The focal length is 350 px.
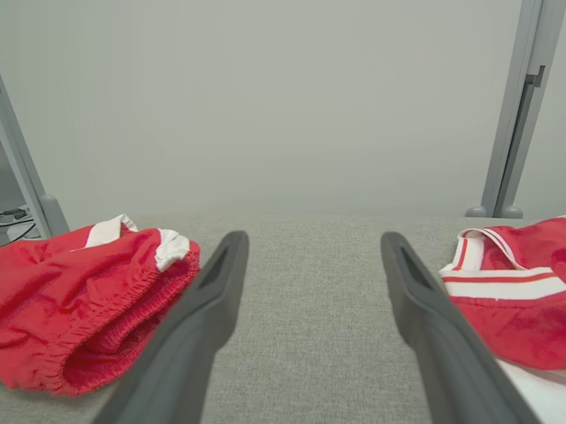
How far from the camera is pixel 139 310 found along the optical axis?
24.5 cm

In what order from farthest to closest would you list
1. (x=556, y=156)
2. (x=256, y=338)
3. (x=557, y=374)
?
(x=556, y=156) > (x=256, y=338) > (x=557, y=374)

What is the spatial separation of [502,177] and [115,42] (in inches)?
30.15

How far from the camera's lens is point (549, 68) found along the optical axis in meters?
0.522

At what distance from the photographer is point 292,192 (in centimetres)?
72.9

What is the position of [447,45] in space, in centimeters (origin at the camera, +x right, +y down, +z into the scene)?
(26.9, -27.4, 54.2)

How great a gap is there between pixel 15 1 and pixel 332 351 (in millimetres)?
834

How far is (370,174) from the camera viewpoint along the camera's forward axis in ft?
2.203

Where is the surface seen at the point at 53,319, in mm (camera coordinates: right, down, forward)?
(-155, 74, 250)

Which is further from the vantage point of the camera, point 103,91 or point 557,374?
point 103,91

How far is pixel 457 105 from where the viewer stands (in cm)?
57.8

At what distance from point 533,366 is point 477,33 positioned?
21.32 inches

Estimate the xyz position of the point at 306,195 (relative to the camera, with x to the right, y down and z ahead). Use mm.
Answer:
(50, -35, 725)

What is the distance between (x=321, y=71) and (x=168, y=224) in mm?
370

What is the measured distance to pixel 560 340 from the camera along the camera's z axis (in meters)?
0.173

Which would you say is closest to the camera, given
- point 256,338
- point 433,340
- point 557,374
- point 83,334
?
point 433,340

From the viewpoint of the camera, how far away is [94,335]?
0.233 meters

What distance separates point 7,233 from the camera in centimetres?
126.2

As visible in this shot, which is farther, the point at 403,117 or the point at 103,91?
the point at 103,91

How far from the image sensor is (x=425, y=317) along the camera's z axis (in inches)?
2.84

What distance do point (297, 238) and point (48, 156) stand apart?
0.715 meters

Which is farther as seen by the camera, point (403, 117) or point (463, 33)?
point (403, 117)

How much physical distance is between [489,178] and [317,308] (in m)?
0.538
